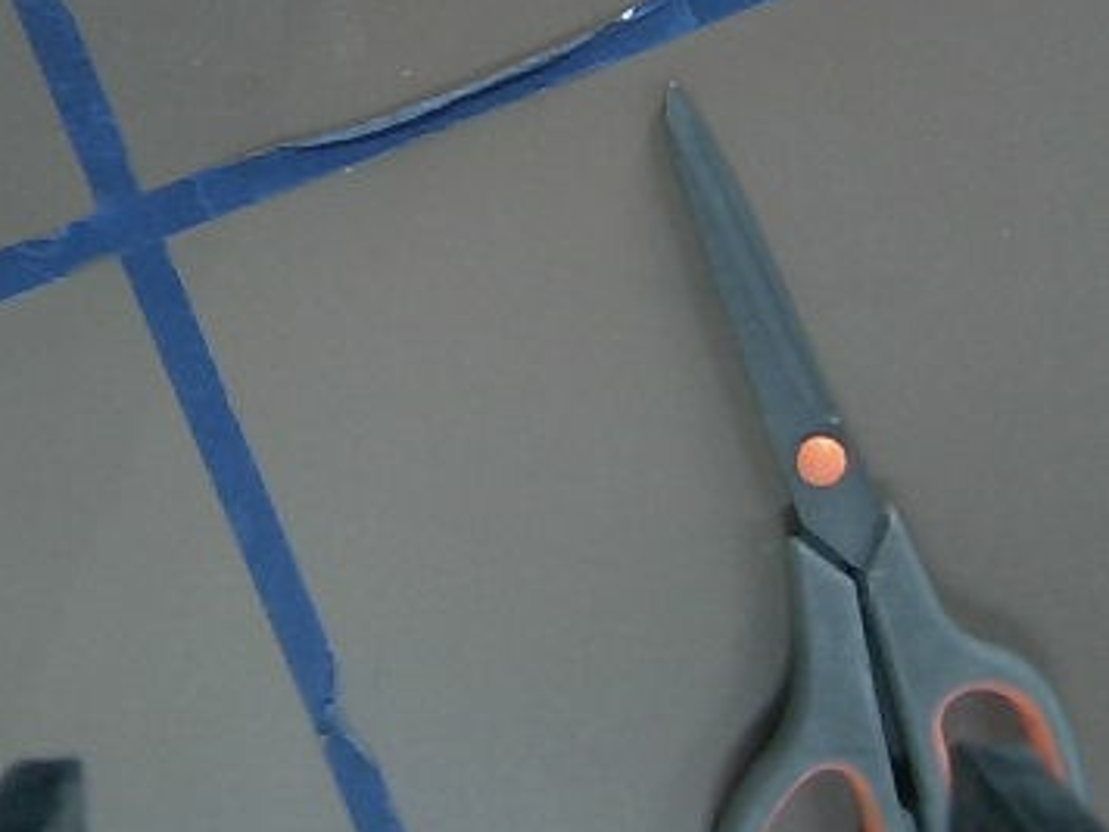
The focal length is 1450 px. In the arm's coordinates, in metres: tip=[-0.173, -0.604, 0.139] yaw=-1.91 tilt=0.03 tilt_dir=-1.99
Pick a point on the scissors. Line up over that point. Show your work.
Scissors: at (883, 671)
Where the gripper would land: (448, 477)
Error right in the image ≈ 0.089 m
Error up in the image ≈ -0.042 m
Image right, in the arm's axes = (cos(yaw), sin(yaw)) = (cos(-1.91), sin(-1.91)) = (-0.333, -0.943)
Image up, in the arm's axes = (-sin(yaw), cos(yaw)) = (0.943, -0.333)
Move = error right · image right + error up · image up = 0.089 · (-0.333, -0.943) + (-0.042) · (0.943, -0.333) = (-0.069, -0.070) m
Target = tip + move = (-0.173, -0.604) + (-0.069, -0.070) = (-0.242, -0.674) m
Distance to move = √((-0.069)² + (-0.070)²) = 0.098 m
Lined up before moving (within 0.02 m)? 0.098 ≥ 0.02, so no
